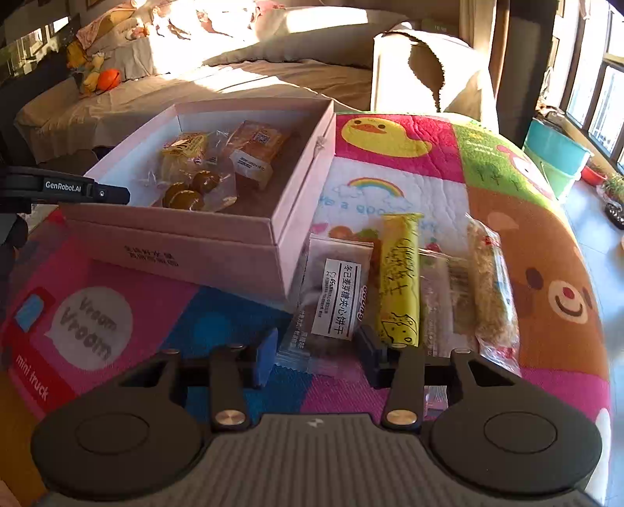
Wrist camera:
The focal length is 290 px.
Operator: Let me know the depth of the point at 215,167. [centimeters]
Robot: 23.7 centimeters
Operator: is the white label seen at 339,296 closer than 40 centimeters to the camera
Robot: yes
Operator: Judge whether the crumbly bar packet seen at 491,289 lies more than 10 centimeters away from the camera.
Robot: yes
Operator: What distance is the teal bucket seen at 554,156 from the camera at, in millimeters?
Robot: 850 millimeters
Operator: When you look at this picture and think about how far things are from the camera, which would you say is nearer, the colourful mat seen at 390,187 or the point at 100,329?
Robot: the point at 100,329
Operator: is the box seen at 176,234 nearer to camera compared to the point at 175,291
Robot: yes
